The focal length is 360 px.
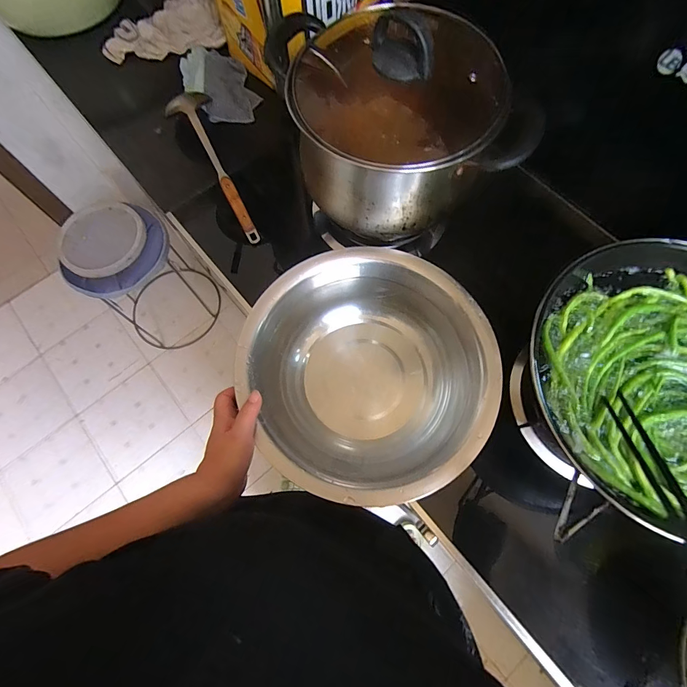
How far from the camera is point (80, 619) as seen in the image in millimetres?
282

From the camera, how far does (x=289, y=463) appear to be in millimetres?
394

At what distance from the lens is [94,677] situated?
282 mm

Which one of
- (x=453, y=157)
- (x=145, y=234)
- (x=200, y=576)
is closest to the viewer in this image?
(x=200, y=576)

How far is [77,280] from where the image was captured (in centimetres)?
99.3

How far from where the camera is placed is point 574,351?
40.5cm

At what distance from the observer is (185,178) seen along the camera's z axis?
1.440 m

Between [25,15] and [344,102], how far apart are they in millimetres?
817

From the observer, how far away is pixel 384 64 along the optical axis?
380 millimetres

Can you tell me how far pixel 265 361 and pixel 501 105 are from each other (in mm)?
401

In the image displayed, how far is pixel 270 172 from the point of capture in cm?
127.4

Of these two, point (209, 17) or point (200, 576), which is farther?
point (209, 17)

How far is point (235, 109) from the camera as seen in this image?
2.287 ft

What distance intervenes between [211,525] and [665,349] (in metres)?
0.536

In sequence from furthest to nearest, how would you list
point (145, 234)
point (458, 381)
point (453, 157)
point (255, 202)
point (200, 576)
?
point (255, 202) > point (145, 234) > point (458, 381) > point (453, 157) > point (200, 576)

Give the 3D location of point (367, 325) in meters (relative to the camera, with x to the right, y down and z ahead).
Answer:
(0.034, -0.025, 0.511)

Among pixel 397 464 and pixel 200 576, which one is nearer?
pixel 200 576

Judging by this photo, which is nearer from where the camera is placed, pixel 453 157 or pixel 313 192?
pixel 453 157

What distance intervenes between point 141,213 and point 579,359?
1.127 m

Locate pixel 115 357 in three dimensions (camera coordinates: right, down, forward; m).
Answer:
(-0.896, 0.054, 1.415)

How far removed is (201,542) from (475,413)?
0.325 metres

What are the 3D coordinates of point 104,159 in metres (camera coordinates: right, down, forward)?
(-0.900, -0.694, 1.356)

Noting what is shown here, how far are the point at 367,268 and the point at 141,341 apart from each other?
124.9cm
